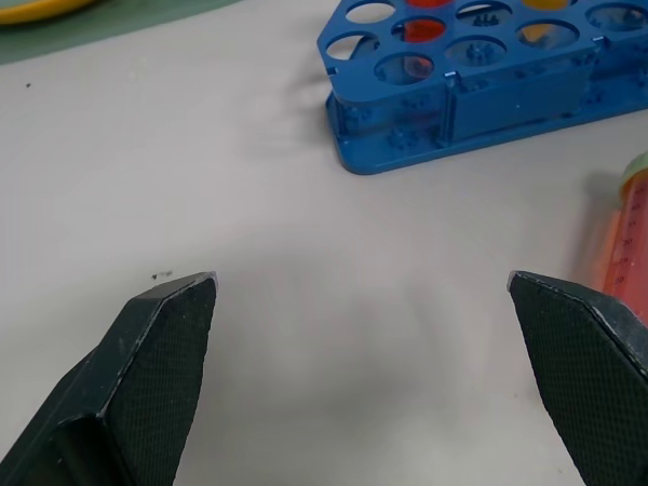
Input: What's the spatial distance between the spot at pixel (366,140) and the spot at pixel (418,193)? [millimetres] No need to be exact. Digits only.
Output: 42
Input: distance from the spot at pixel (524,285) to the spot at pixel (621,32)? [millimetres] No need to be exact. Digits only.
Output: 164
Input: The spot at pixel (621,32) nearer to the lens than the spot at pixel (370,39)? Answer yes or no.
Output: yes
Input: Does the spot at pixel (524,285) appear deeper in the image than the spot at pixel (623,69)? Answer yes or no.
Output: no
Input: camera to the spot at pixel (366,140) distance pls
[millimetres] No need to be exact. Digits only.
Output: 224
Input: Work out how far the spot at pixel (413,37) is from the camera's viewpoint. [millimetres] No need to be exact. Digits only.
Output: 224
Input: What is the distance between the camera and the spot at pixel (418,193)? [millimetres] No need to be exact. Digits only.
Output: 204
